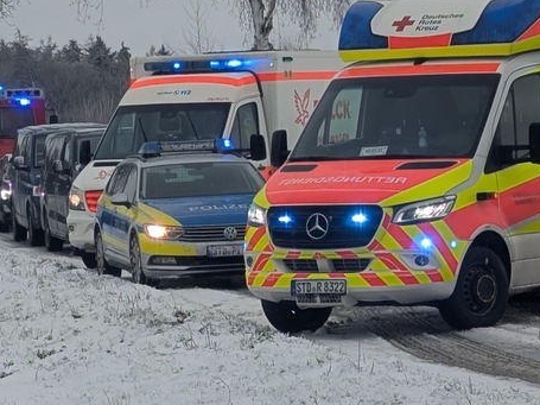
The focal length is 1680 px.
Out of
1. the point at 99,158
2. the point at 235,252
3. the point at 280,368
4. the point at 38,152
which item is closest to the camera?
the point at 280,368

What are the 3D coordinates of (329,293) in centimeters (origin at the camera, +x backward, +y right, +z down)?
(-1407, 49, 76)

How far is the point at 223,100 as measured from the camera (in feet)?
80.5

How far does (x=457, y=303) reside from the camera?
1426 centimetres

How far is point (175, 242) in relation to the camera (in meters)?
19.6

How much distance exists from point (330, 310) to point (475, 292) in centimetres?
152

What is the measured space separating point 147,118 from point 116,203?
151 inches

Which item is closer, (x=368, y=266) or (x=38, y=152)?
(x=368, y=266)

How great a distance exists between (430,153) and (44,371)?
4.03 m

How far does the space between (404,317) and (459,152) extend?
220 centimetres

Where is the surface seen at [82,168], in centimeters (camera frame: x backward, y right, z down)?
(-2518, -275, -51)

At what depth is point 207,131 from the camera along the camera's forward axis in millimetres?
24413

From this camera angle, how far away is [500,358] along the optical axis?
41.7ft

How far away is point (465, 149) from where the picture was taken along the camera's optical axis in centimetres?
1451

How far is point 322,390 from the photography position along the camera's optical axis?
10406mm

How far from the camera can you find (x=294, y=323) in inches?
591

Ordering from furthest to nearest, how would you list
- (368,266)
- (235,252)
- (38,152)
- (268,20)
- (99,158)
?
1. (268,20)
2. (38,152)
3. (99,158)
4. (235,252)
5. (368,266)

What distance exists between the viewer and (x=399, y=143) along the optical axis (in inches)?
587

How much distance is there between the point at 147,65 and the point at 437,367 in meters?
14.7

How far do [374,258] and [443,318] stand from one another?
1282 mm

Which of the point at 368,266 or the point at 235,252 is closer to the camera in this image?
the point at 368,266

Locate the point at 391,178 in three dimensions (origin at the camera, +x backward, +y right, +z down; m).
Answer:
(-14.21, 1.02, -0.20)
